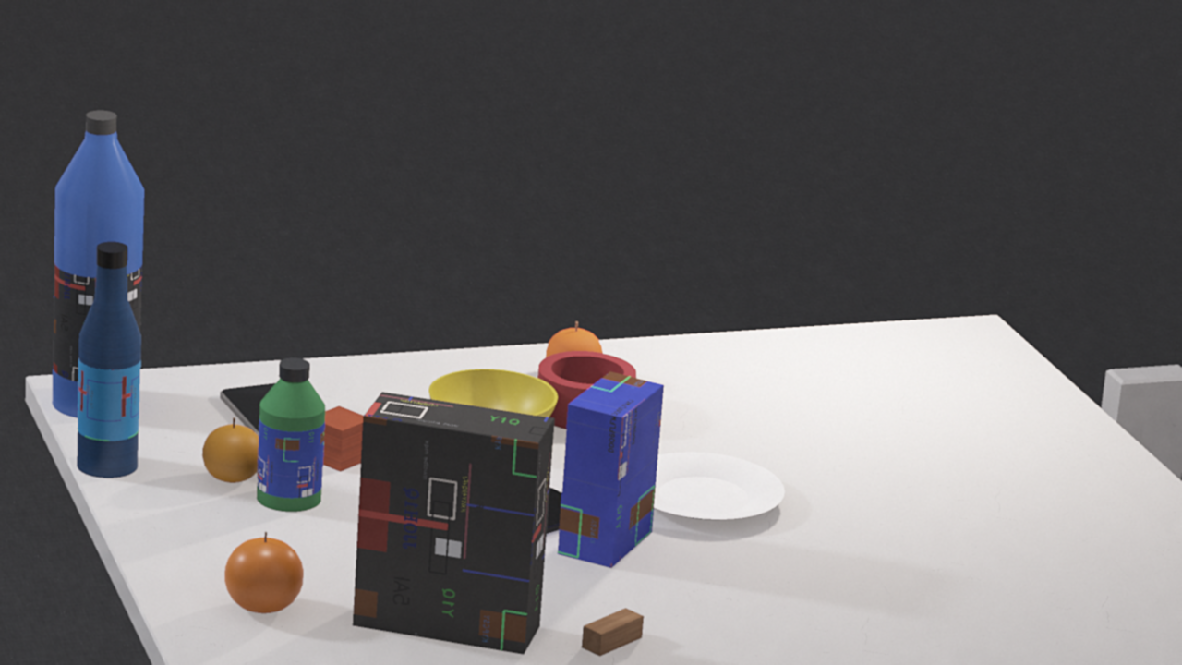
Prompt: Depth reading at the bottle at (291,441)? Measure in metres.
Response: It's 3.61 metres away.

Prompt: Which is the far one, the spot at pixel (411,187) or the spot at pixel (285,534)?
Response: The spot at pixel (411,187) is the farther one.

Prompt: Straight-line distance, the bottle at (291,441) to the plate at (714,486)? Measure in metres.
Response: Straight line: 0.44 metres.

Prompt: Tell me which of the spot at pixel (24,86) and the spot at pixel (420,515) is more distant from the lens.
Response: The spot at pixel (24,86) is further.

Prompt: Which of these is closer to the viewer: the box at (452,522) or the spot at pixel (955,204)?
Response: The box at (452,522) is closer.

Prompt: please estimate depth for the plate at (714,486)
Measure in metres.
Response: I'd say 3.75 metres.

